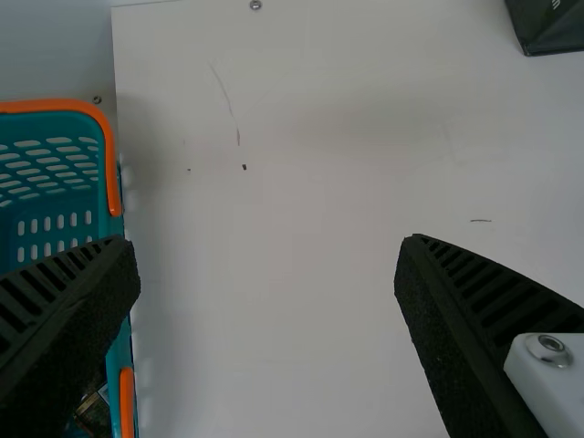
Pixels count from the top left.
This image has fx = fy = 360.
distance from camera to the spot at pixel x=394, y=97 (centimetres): 40.7
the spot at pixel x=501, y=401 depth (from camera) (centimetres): 6.2
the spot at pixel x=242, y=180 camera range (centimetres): 37.7
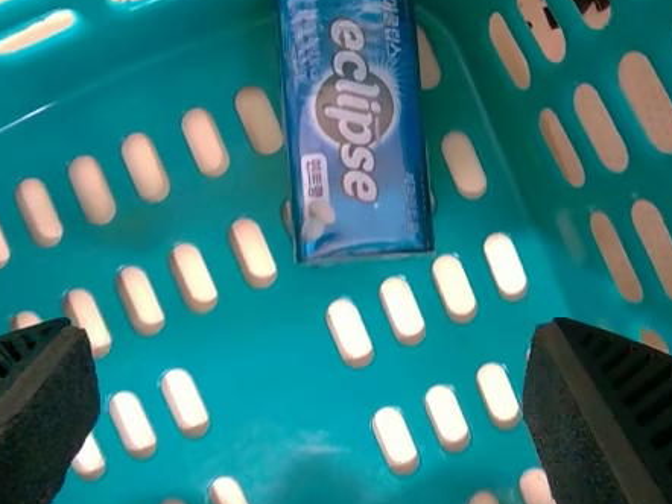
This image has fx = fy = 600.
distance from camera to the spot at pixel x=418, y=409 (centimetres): 18.8
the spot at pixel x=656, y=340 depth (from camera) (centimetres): 15.2
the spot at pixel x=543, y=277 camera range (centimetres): 18.8
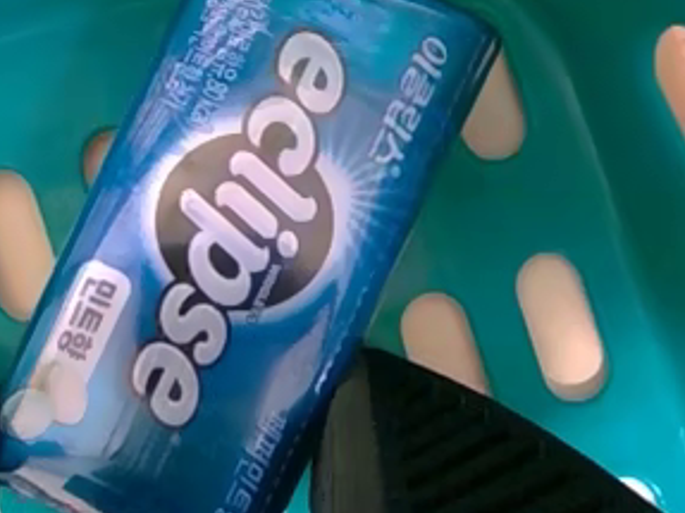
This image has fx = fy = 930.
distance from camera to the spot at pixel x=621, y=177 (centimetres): 14.0
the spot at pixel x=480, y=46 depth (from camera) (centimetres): 11.7
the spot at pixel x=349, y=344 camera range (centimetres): 11.5
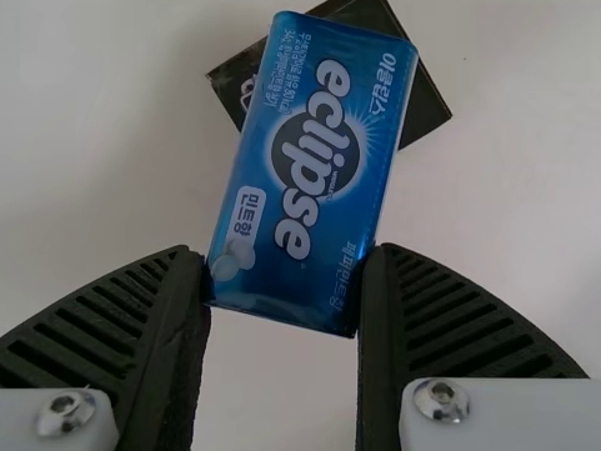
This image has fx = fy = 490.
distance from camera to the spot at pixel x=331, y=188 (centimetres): 11.7
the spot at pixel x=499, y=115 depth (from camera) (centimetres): 17.8
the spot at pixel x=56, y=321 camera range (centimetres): 9.3
